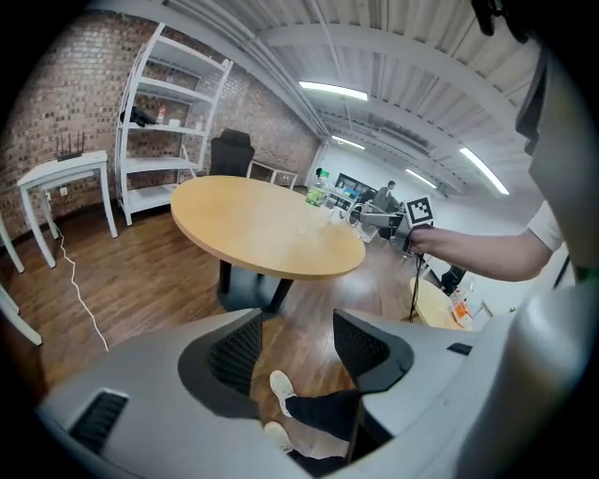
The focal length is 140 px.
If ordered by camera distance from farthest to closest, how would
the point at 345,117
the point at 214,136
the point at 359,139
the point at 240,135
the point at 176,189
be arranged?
1. the point at 359,139
2. the point at 345,117
3. the point at 214,136
4. the point at 240,135
5. the point at 176,189

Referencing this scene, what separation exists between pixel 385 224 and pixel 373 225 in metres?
0.03

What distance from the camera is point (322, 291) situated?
1.35 m

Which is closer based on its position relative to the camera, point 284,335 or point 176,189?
point 176,189

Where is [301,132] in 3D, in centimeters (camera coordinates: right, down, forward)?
(12.8, -360.4, 402.9)

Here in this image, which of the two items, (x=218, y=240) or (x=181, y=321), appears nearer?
(x=218, y=240)

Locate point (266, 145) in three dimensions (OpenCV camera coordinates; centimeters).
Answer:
(-79.5, -238.6, 311.0)

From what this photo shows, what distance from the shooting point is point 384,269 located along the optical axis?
2279 mm

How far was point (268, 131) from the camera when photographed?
9.424ft

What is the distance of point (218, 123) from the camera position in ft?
5.88

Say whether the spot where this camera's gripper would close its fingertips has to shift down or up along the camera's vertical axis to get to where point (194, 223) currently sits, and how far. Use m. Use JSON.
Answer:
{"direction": "up", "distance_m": 0.100}

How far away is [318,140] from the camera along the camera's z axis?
536.0cm

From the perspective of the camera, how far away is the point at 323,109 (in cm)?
341.1

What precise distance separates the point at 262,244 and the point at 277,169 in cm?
292.2

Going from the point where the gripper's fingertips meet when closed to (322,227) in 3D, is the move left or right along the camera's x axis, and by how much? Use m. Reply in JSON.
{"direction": "right", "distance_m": 0.107}

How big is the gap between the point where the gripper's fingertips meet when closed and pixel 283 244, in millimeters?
308

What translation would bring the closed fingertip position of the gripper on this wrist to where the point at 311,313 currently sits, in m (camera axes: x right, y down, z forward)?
(0.100, 0.553, 0.971)

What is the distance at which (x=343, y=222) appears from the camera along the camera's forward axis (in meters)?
0.90

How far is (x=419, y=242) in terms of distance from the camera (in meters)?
0.29

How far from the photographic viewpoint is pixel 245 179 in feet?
3.06

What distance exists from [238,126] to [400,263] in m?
4.53

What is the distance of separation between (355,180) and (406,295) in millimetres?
4991

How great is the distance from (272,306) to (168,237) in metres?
1.24

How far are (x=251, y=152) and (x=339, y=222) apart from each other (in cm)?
141.8

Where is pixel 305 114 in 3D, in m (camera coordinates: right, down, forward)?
(0.233, -3.871, 3.485)

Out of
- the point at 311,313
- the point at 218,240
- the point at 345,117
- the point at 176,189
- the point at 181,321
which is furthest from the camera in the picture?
the point at 345,117
